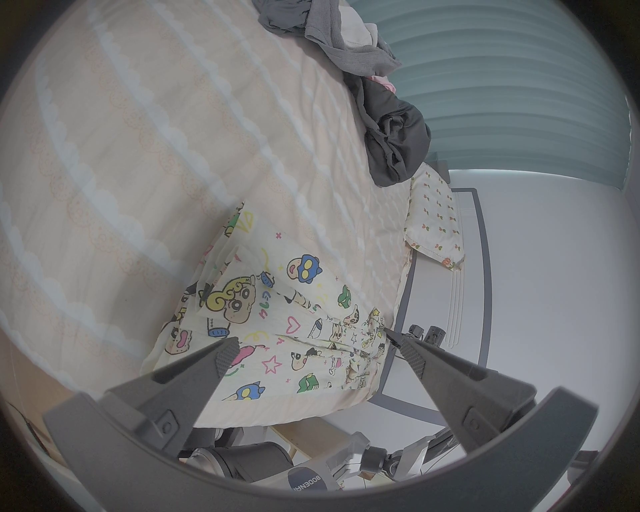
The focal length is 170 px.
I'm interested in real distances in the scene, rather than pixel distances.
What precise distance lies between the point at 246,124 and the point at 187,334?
8.40 inches

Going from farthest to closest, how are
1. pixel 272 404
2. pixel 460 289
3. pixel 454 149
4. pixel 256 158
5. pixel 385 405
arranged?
pixel 454 149 > pixel 460 289 > pixel 385 405 > pixel 272 404 > pixel 256 158

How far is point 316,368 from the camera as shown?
0.255 m

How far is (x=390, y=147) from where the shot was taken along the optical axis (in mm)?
349

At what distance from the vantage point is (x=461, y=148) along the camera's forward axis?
1034 mm

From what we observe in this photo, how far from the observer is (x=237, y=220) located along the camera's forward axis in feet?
0.482

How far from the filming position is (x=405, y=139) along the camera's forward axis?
318 millimetres

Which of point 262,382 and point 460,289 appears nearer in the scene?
point 262,382

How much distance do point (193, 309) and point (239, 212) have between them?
0.096m

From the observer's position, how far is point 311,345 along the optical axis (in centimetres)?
24.7

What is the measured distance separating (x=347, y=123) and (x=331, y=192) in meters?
0.199

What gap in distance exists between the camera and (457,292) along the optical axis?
720 mm

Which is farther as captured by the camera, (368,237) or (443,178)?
(443,178)

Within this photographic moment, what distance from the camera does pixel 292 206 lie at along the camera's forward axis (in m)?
0.215

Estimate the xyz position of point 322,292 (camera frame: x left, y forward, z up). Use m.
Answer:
(-0.005, 0.271, -0.058)

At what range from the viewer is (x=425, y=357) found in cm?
6.7

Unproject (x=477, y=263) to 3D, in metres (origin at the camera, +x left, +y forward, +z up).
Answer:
(-0.858, 0.733, -0.040)

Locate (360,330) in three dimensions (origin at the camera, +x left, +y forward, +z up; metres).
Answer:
(-0.093, 0.367, -0.168)

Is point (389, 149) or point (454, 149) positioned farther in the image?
point (454, 149)

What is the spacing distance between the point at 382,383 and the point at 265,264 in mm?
818

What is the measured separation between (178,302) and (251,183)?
13.6cm

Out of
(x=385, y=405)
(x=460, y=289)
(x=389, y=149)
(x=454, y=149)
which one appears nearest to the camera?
(x=389, y=149)

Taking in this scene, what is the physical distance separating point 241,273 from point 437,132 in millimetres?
1686
